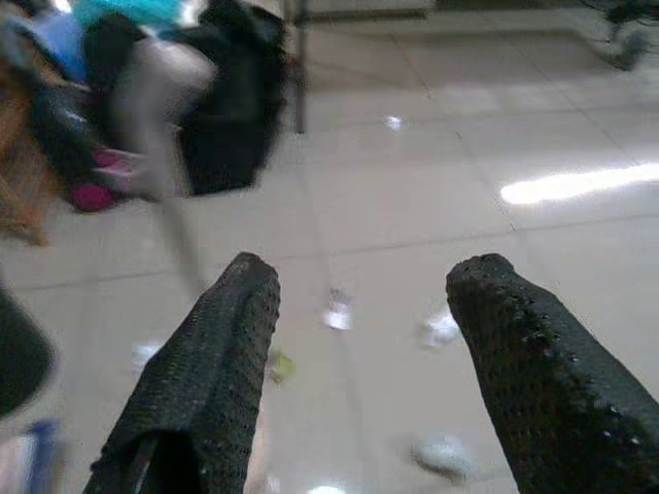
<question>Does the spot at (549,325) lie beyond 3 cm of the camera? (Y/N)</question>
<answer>Y.</answer>
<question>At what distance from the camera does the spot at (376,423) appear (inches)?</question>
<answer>The spot at (376,423) appears at a camera distance of 29.9 in.</answer>
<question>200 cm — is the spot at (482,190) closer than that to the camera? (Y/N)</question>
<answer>Y.</answer>
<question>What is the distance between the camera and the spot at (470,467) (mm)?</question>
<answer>In this image, the depth of the spot at (470,467) is roughly 705 mm.</answer>
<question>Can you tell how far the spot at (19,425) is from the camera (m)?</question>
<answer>The spot at (19,425) has a depth from the camera of 0.760 m.</answer>
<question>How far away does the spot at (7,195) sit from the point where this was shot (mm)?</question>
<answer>Measured from the camera, the spot at (7,195) is 862 mm away.</answer>
